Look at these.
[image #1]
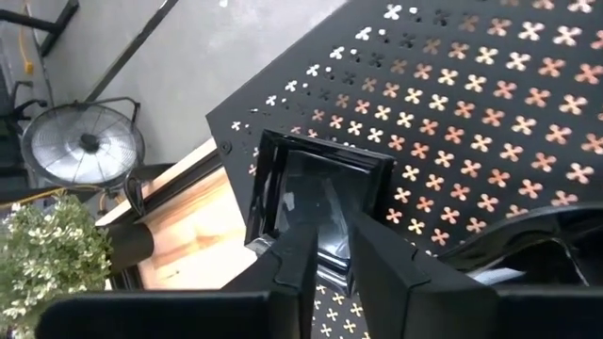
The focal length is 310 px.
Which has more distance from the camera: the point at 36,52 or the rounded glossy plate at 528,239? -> point at 36,52
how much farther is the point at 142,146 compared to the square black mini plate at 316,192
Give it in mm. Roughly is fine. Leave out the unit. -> 1720
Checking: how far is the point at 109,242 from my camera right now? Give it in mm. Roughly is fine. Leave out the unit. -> 433
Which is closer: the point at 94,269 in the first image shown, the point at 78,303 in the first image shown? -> point at 78,303 in the first image shown
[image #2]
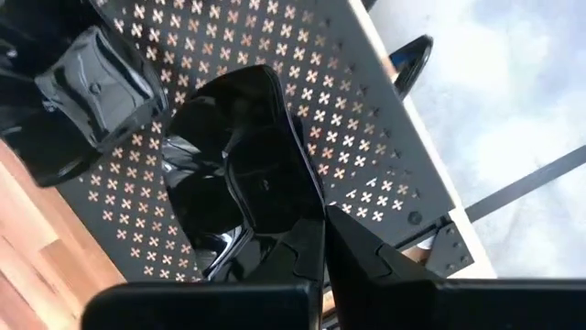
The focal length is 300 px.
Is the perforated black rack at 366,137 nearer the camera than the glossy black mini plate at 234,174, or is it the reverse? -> glossy black mini plate
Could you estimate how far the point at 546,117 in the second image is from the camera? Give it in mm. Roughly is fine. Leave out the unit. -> 1182
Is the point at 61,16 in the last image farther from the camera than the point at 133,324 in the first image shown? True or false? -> True
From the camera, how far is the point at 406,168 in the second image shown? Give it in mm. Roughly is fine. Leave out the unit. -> 200
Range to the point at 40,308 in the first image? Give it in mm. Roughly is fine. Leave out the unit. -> 375
